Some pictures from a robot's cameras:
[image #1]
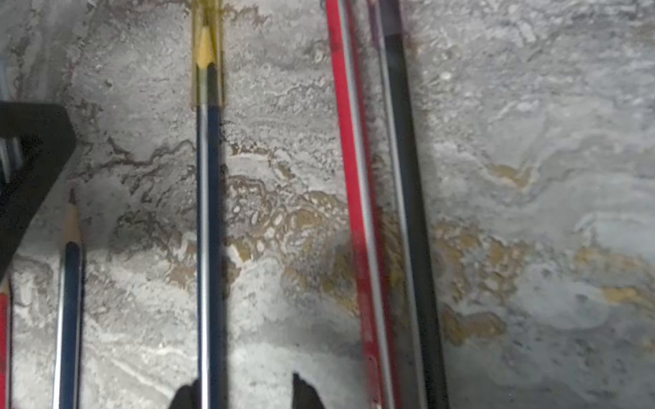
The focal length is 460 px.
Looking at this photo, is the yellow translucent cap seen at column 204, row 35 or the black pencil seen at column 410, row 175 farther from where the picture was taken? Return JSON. {"result": "yellow translucent cap"}
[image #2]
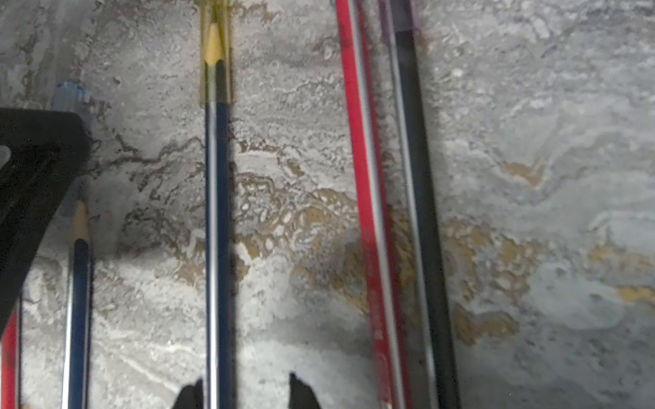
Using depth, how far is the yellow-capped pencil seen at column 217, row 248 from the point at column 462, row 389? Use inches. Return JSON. {"result_in": 2.8}
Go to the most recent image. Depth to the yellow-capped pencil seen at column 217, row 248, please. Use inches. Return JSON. {"result_in": 5.4}
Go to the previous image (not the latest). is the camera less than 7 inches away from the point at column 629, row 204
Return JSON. {"result": true}
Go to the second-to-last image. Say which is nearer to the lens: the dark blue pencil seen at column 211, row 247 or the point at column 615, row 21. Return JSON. {"result": "point at column 615, row 21"}
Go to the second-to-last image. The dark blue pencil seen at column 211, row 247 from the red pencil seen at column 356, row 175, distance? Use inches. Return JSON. {"result_in": 1.9}
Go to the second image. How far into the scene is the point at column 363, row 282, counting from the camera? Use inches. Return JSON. {"result_in": 5.0}
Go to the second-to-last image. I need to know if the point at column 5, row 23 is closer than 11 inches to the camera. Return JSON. {"result": true}
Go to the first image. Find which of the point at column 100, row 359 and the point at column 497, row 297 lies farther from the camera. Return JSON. {"result": "point at column 100, row 359"}
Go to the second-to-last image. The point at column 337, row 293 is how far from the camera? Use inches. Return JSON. {"result_in": 5.0}
